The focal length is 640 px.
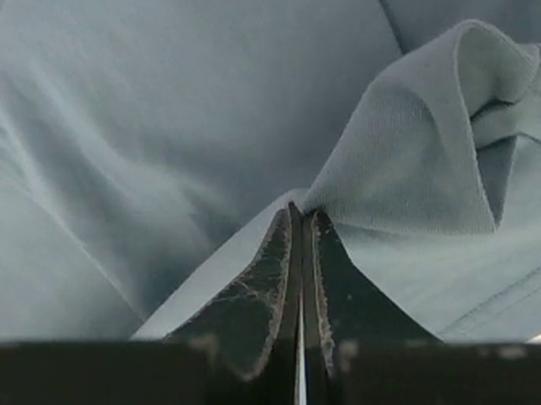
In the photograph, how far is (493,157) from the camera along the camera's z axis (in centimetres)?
19.0

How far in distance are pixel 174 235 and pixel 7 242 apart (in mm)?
109

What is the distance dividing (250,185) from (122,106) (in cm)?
6.4

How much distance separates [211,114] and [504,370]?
22.4 centimetres

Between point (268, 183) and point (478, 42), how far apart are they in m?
0.114

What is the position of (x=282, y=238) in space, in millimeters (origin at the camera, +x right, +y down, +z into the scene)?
(3, 7, 124)

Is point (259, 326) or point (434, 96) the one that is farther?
point (434, 96)

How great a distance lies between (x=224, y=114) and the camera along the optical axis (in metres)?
0.247

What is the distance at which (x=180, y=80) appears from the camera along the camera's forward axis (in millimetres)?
248

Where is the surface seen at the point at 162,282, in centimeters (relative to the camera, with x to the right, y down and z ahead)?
(-4.9, 3.6, 29.9)

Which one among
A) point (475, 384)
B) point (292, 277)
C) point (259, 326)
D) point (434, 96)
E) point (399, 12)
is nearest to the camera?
point (475, 384)

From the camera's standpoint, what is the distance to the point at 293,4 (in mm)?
214

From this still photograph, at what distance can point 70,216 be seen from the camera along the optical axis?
308 millimetres

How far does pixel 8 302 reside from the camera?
0.363m

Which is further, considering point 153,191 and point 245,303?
point 153,191

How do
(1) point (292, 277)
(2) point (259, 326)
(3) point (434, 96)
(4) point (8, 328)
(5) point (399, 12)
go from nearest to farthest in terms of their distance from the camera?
(2) point (259, 326), (1) point (292, 277), (3) point (434, 96), (5) point (399, 12), (4) point (8, 328)

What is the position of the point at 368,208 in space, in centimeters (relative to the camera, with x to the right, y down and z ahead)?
(2.4, 0.1, 15.3)

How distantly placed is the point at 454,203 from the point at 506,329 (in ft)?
0.328

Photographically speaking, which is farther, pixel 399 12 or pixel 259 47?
pixel 259 47

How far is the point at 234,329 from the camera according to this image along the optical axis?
83mm

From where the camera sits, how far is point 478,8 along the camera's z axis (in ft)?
0.614

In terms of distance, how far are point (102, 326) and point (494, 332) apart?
0.646ft

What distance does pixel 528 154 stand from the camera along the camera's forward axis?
0.188 m
